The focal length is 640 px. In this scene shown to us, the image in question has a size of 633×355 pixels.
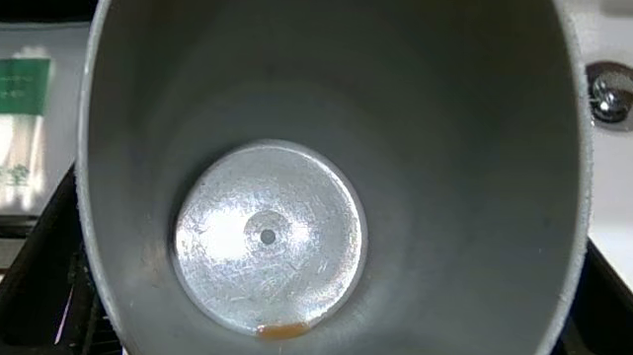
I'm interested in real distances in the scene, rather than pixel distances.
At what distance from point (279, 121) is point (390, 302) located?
0.05 m

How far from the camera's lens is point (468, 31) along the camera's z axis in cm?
10.9

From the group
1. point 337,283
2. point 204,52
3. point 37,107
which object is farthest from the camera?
point 37,107

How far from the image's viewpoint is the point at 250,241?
153 mm

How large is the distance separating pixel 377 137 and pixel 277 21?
1.42 inches

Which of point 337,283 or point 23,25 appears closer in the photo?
point 337,283

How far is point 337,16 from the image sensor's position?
125 millimetres

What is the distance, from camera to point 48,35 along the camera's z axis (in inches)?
10.78

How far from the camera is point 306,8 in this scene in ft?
0.41

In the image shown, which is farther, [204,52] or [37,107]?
[37,107]

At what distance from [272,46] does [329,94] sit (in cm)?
1.9

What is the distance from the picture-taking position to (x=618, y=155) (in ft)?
1.49

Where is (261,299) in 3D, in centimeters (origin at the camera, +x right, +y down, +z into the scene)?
(-1.3, 2.9, 14.9)

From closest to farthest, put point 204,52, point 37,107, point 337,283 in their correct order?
point 204,52
point 337,283
point 37,107

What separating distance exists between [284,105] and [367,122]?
0.02m

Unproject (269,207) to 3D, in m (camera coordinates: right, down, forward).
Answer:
(-0.012, 0.007, 0.157)

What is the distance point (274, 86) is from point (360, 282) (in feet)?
0.17

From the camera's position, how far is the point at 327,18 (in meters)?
0.13

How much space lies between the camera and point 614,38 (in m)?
0.49

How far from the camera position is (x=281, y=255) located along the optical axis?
153mm

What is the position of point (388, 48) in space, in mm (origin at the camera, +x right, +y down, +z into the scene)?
(13, -25, 127)

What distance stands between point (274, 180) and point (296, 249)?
18mm
